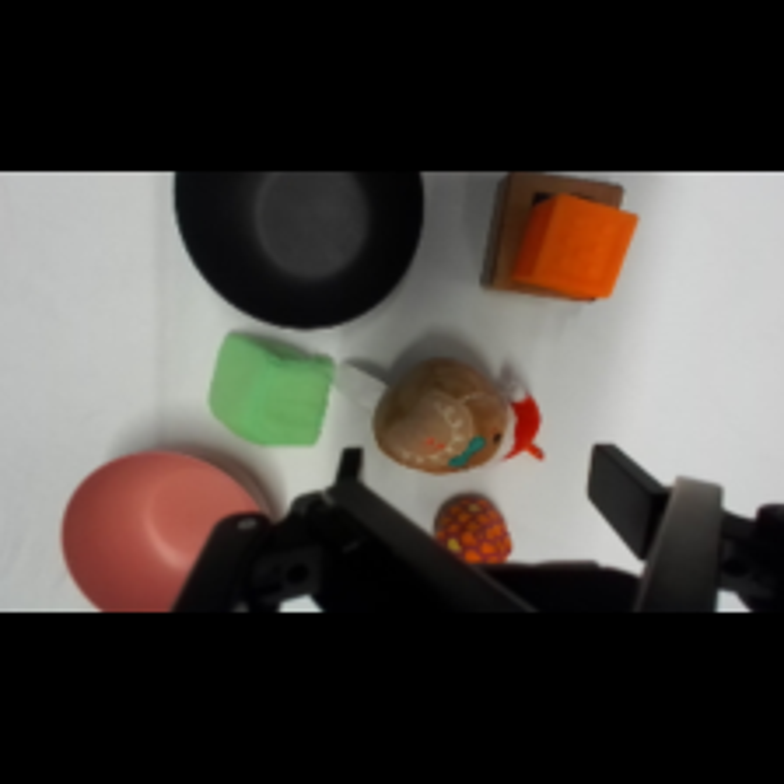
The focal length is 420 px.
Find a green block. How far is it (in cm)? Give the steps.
Location: (271, 390)
Endpoints: (212, 378), (324, 406)
Apparent size = sqrt((324 - 212)**2 + (406 - 378)**2) = 115 px
Physical size ~ 9.9 cm
Depth = focal length * physical size / apparent size = 420 * 9.9 / 115 = 36.2 cm
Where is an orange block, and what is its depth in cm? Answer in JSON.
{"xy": [568, 243], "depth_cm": 28.3}
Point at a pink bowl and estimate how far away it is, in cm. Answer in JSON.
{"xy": [148, 526], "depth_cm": 40.8}
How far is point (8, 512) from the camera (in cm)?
40.7
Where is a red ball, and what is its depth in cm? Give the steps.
Location: (474, 526)
Endpoints: (435, 528), (505, 528)
Apparent size = 505 - 435 = 70 px
Physical size ~ 6.2 cm
Depth = focal length * physical size / apparent size = 420 * 6.2 / 70 = 37.2 cm
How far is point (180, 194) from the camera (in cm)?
29.4
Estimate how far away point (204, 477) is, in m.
0.402
